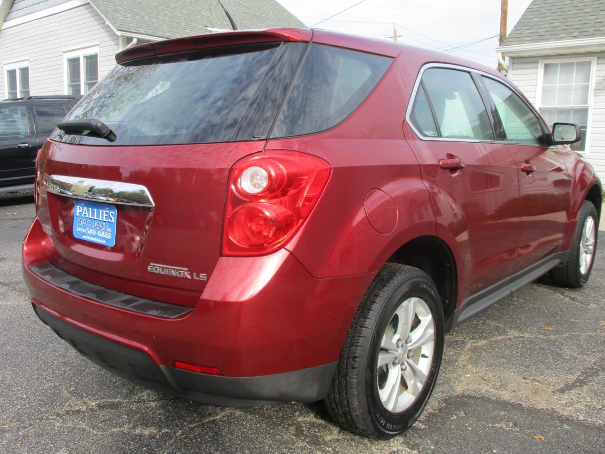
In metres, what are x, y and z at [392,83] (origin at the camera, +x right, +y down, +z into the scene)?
(0.41, -0.66, 2.51)

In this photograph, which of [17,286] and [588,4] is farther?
[588,4]

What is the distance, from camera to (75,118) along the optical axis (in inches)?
106

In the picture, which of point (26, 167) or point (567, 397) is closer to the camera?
point (567, 397)

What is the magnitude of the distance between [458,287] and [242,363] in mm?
1345

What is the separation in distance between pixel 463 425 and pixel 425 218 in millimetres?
980

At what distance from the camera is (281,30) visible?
2.20 m

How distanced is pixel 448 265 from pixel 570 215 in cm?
192

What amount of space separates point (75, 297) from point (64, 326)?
17 cm

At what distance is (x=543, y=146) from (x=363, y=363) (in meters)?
2.49

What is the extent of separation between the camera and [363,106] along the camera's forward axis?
2326 mm

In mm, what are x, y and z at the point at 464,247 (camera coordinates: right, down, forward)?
(815, 105, 2775)

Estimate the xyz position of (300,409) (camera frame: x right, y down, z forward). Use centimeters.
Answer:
(-1, 89, 269)

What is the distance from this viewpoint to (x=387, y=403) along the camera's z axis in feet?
7.75

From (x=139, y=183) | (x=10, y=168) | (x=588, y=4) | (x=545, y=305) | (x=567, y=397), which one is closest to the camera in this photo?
(x=139, y=183)

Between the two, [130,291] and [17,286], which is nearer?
[130,291]

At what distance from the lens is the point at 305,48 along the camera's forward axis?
7.24 ft

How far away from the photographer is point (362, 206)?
211 centimetres

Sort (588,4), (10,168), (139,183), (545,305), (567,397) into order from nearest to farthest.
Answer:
1. (139,183)
2. (567,397)
3. (545,305)
4. (10,168)
5. (588,4)

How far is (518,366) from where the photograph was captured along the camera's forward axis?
10.4 feet

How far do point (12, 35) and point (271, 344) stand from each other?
1981 cm

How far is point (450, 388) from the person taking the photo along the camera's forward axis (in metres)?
2.91

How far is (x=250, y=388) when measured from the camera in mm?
1956
